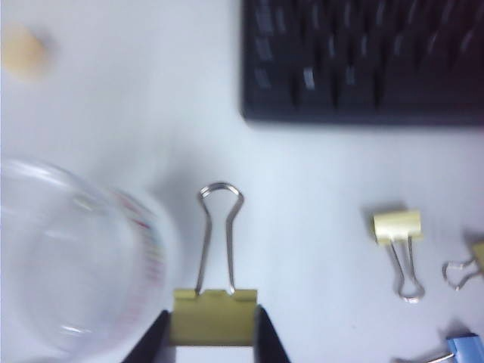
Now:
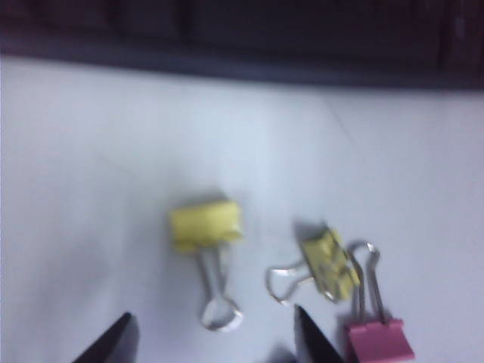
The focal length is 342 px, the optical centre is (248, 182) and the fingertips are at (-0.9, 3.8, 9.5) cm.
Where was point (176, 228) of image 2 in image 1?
[377, 226]
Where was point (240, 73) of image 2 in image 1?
[416, 122]
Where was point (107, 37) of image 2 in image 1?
[330, 107]
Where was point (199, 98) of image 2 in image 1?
[386, 141]
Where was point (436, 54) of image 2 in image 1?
out of view
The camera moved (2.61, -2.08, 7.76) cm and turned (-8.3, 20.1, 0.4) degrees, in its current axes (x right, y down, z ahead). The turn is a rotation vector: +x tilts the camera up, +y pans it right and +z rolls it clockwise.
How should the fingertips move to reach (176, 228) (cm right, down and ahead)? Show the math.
Same point in image 1: (377, 226)
Lens distortion: small
Without the rotation = (377, 226) rotated by (8.3, -20.1, -0.4) degrees = (251, 174)
Parallax in x = 251 - 176 = 75 px
Pixels from centre = 251 - 248 = 3 px
Depth = (focal length * move right - pixels from centre * move ahead) / parallax = (342 * 2.61 - 3 * 7.76) / 75 = (892.62 - 23.28) / 75 = 869.34 / 75 = 11.6 cm
Right of the camera = (x - centre x) * depth / focal length = (176 - 248) * 11.6 / 342 = -2.4 cm
Down from the camera = (y - centre y) * depth / focal length = (228 - 182) * 11.6 / 342 = 1.6 cm
From the fingertips = (right, down, depth) - fingertips = (-2.4, 1.6, 11.6) - (-0.9, 3.8, 9.5) = (-1.5, -2.2, 2.1) cm
Between the fingers? no
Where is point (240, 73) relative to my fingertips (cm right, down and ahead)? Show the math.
Same point in image 1: (416, 122)
Lens distortion: small
Without the rotation = (416, 122) rotated by (8.3, -20.1, -0.4) degrees = (287, 77)
Parallax in x = 287 - 240 = 47 px
Pixels from centre = 287 - 248 = 39 px
Depth = (focal length * move right - pixels from centre * move ahead) / parallax = (342 * 2.61 - 39 * 7.76) / 47 = (892.62 - 302.64) / 47 = 589.98 / 47 = 12.6 cm
Right of the camera = (x - centre x) * depth / focal length = (240 - 248) * 12.6 / 342 = -0.3 cm
Down from the camera = (y - centre y) * depth / focal length = (73 - 182) * 12.6 / 342 = -4.0 cm
From the fingertips = (right, down, depth) - fingertips = (-0.3, -4.0, 12.6) - (-0.9, 3.8, 9.5) = (0.6, -7.8, 3.1) cm
Between the fingers? no
